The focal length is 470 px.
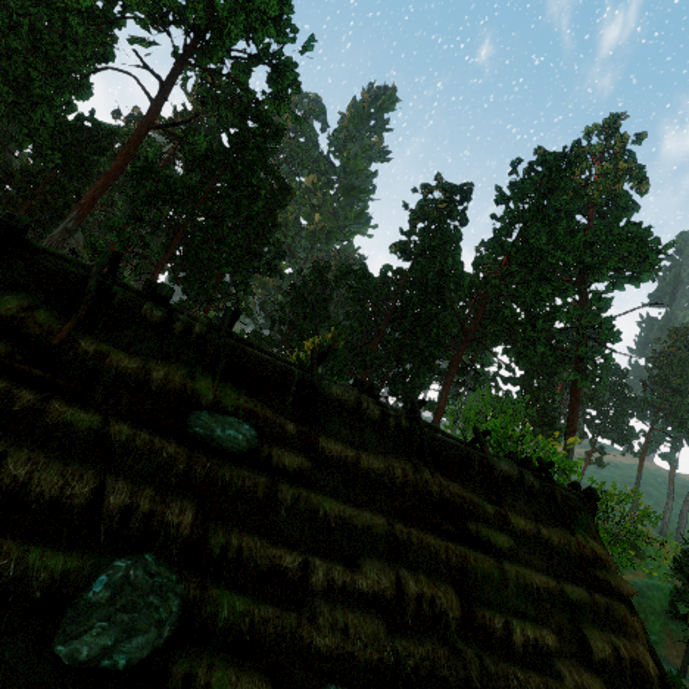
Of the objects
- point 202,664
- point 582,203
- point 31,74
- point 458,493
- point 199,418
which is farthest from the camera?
point 582,203

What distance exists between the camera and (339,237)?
7886 centimetres

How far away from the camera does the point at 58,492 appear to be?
15.1 ft

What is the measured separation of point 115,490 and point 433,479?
16.6 ft

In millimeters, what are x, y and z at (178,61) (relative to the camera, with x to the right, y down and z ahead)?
(-13730, -23570, 38561)

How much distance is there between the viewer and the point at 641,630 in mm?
8713

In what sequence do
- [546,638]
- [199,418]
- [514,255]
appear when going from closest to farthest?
[199,418]
[546,638]
[514,255]

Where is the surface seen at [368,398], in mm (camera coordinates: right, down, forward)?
(439, 951, 8439)

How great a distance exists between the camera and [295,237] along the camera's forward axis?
7554 cm

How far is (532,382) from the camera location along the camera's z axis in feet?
185

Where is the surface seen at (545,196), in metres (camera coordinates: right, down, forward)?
(20.65, -15.23, 48.06)

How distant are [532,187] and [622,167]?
1566 cm

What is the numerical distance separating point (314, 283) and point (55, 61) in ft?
94.5

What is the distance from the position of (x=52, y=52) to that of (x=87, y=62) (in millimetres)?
3115

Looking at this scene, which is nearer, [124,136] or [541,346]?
[541,346]

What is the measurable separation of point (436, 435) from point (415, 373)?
3355 centimetres

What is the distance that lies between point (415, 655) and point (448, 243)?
45973mm

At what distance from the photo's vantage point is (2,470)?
4442 mm

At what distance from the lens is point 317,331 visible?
48.7 metres

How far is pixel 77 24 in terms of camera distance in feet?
105

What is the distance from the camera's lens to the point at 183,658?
428cm

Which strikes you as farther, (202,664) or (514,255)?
(514,255)

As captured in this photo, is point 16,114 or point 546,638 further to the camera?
point 16,114
